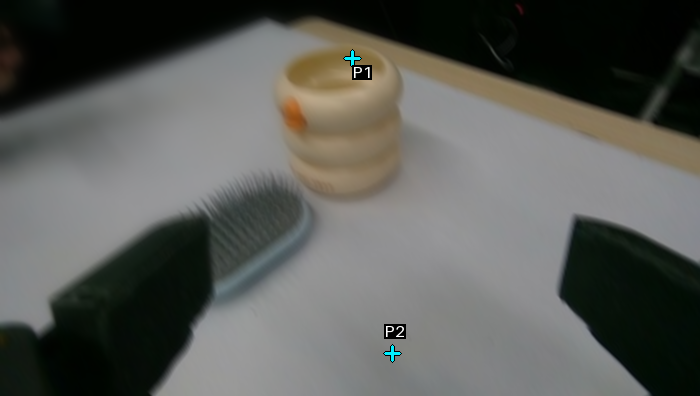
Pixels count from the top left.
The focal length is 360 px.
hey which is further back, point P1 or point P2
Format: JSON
{"estimate": "point P1"}
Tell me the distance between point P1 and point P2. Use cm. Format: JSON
{"estimate_cm": 23.6}
